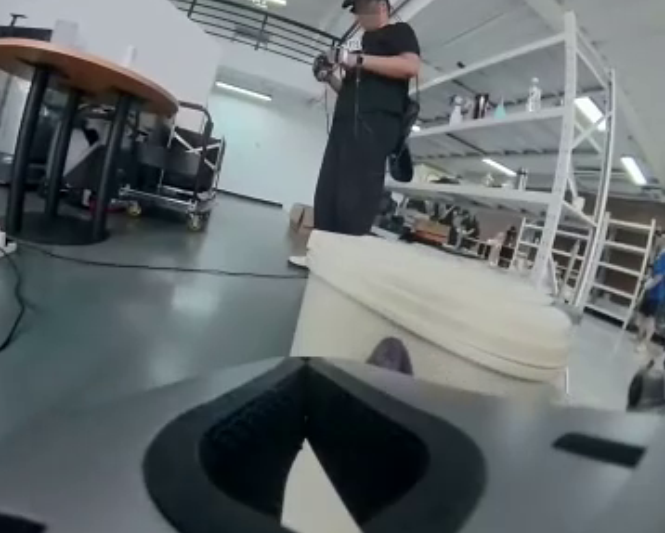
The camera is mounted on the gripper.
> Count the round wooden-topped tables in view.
One table
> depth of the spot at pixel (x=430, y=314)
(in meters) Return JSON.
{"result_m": 0.21}
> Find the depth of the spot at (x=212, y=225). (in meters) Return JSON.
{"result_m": 2.15}
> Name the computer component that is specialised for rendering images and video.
The graphics card (GPU)
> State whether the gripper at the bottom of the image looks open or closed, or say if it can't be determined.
Can't be determined clearly
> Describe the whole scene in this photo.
The photo shows a large indoor workspace with a smooth grey-green floor and white walls. A person in dark clothes and a cap stands holding a device behind a cream-coloured padded object, near white metal shelves holding bottles. A round wooden-topped table and a cart are on the left, and part of another person in blue is at the right edge.
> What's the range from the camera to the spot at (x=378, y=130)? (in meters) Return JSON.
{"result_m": 1.28}
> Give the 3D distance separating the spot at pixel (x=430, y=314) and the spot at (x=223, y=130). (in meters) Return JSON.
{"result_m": 5.85}
